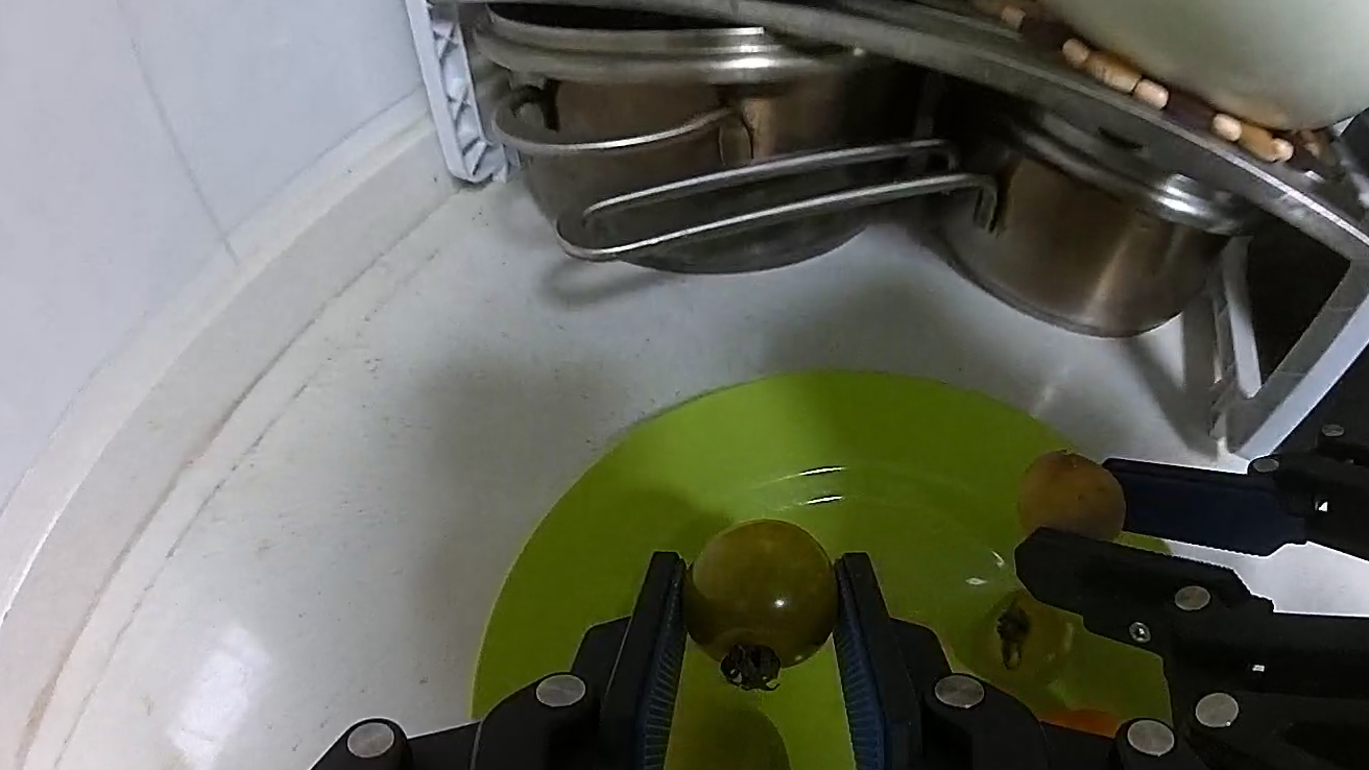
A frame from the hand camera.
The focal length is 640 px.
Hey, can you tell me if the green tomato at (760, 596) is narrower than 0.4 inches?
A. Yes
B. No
B
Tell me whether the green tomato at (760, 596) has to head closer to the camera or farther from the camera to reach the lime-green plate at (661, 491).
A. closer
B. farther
B
